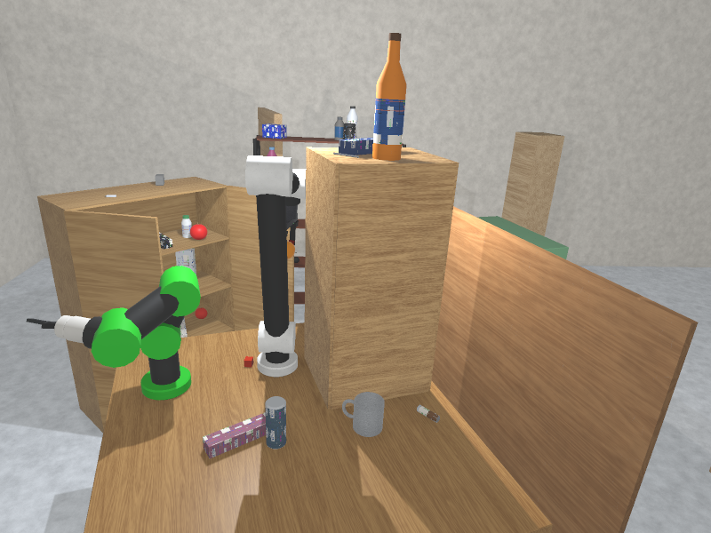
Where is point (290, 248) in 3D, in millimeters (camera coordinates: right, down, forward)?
(-248, -69, 1789)

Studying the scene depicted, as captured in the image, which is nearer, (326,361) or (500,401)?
(326,361)

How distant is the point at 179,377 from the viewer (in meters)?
1.448

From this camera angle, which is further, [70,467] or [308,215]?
[70,467]

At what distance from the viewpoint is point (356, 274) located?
49.56 inches

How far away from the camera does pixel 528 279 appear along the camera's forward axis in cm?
139.4

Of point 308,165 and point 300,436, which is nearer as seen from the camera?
point 300,436

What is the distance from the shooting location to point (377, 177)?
117.8 centimetres

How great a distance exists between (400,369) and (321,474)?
0.401 m

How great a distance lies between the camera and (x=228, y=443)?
121.5 centimetres

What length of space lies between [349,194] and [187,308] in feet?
1.882

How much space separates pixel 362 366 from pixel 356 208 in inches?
18.82

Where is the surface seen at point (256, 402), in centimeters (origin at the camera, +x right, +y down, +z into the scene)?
(-29.7, 40.9, 140.9)

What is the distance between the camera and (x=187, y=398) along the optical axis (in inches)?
55.62

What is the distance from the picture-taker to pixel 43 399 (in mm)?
2340

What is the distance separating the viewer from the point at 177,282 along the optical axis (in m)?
1.297

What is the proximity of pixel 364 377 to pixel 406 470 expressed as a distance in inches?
11.64

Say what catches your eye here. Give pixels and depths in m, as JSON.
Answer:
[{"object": "bottle", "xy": [389, 106], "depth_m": 1.174}, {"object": "mug", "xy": [364, 418], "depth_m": 1.275}, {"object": "can", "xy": [275, 422], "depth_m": 1.200}, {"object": "box", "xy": [235, 435], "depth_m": 1.222}]
